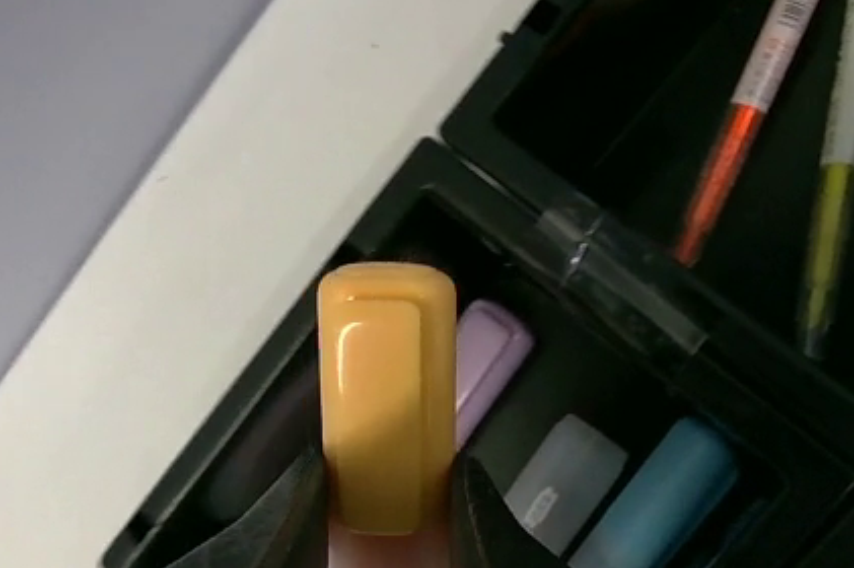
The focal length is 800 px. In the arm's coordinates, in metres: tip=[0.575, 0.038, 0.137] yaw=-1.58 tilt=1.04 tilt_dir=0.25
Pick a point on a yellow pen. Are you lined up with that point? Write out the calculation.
Yellow pen: at (846, 98)
Spot straight below the gripper: (390, 477)
Gap right in the image: about 0.089 m
Gap up in the image: about 0.102 m
Image right, in the arm's axes = (cos(yaw), sin(yaw)) = (cos(-1.58), sin(-1.58)) = (-0.009, -1.000)
Image up, in the arm's axes = (-sin(yaw), cos(yaw)) = (1.000, -0.009)
Move = gap right * image right + gap up * image up = 0.089 * (-0.009, -1.000) + 0.102 * (1.000, -0.009) = (0.101, -0.090) m
Goal = tip + move = (0.575, 0.038) + (0.101, -0.090) = (0.676, -0.052) m
Length of the move = sqrt(0.101^2 + (-0.090)^2) = 0.135 m
Lined up (within 0.02 m)? 0.135 >= 0.02, so no
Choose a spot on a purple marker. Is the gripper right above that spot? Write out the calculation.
Purple marker: at (489, 353)
Spot straight below the gripper: (390, 477)
Gap right in the image: about -0.010 m, ignoring height (the point only appears right of the landing spot because of the viewpoint)
Gap up in the image: about 0.036 m
Image right, in the arm's axes = (cos(yaw), sin(yaw)) = (cos(-1.58), sin(-1.58)) = (-0.009, -1.000)
Image up, in the arm's axes = (-sin(yaw), cos(yaw)) = (1.000, -0.009)
Move = gap right * image right + gap up * image up = -0.010 * (-0.009, -1.000) + 0.036 * (1.000, -0.009) = (0.036, 0.010) m
Goal = tip + move = (0.575, 0.038) + (0.036, 0.010) = (0.611, 0.048) m
Length of the move = sqrt(0.036^2 + 0.010^2) = 0.037 m
Lined up (within 0.02 m)? 0.037 >= 0.02, so no
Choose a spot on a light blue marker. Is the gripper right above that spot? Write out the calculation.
Light blue marker: at (658, 504)
Spot straight below the gripper: (390, 477)
Gap right in the image: about 0.036 m
Gap up in the image: about -0.008 m
Image right, in the arm's axes = (cos(yaw), sin(yaw)) = (cos(-1.58), sin(-1.58)) = (-0.009, -1.000)
Image up, in the arm's axes = (-sin(yaw), cos(yaw)) = (1.000, -0.009)
Move = gap right * image right + gap up * image up = 0.036 * (-0.009, -1.000) + (-0.008) * (1.000, -0.009) = (-0.008, -0.036) m
Goal = tip + move = (0.575, 0.038) + (-0.008, -0.036) = (0.567, 0.002) m
Length of the move = sqrt((-0.008)^2 + (-0.036)^2) = 0.037 m
Lined up (within 0.02 m)? 0.037 >= 0.02, so no
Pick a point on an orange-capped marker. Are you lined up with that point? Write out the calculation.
Orange-capped marker: at (388, 400)
Spot straight below the gripper: (390, 477)
Gap right in the image: about 0.008 m
Gap up in the image: about 0.013 m
Image right, in the arm's axes = (cos(yaw), sin(yaw)) = (cos(-1.58), sin(-1.58)) = (-0.009, -1.000)
Image up, in the arm's axes = (-sin(yaw), cos(yaw)) = (1.000, -0.009)
Move = gap right * image right + gap up * image up = 0.008 * (-0.009, -1.000) + 0.013 * (1.000, -0.009) = (0.013, -0.008) m
Goal = tip + move = (0.575, 0.038) + (0.013, -0.008) = (0.588, 0.030) m
Length of the move = sqrt(0.013^2 + (-0.008)^2) = 0.015 m
Lined up (within 0.02 m)? 0.015 < 0.02, so yes
